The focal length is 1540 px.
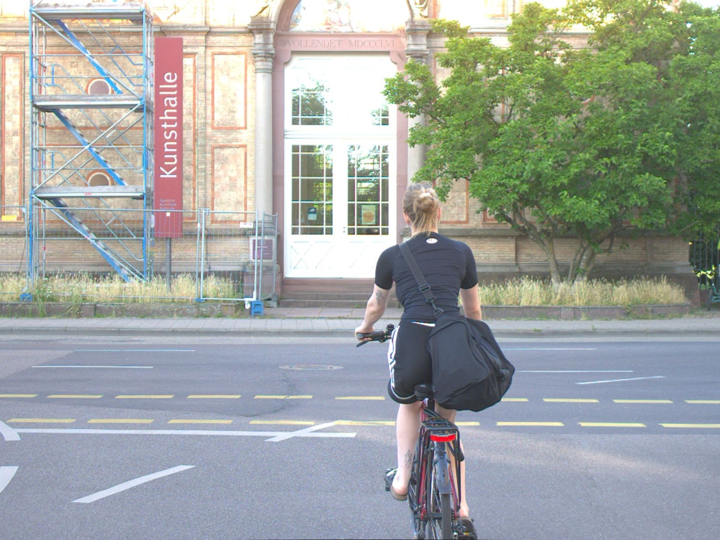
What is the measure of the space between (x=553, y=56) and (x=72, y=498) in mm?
25801

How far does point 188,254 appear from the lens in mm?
36037

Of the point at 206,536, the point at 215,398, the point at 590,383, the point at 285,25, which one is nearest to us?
the point at 206,536

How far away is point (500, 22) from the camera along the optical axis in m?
36.0

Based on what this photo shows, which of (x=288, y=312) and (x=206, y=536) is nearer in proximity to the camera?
(x=206, y=536)

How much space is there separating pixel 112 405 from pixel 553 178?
1795 cm

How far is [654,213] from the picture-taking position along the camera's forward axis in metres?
32.0

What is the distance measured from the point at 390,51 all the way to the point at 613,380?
19.6 meters

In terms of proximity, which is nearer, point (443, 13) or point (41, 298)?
point (41, 298)

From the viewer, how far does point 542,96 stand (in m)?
36.0

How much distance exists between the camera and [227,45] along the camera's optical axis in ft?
118

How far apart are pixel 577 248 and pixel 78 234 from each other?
11.7m

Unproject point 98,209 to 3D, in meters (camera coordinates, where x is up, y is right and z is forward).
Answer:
(1.41, -6.12, 36.14)

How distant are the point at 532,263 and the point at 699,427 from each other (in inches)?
897

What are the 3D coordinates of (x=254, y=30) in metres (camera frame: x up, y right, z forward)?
(5.55, -2.47, 35.98)

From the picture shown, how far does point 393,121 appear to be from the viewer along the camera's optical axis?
3632cm

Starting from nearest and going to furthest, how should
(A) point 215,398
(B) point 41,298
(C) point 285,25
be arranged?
(A) point 215,398 → (B) point 41,298 → (C) point 285,25

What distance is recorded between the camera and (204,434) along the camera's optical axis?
12497 millimetres

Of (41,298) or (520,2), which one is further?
(520,2)

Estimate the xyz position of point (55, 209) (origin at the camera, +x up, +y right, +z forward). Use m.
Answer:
(1.42, -7.14, 36.17)

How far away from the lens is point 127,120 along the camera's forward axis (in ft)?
119

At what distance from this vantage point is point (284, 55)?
117ft

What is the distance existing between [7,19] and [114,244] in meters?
6.12
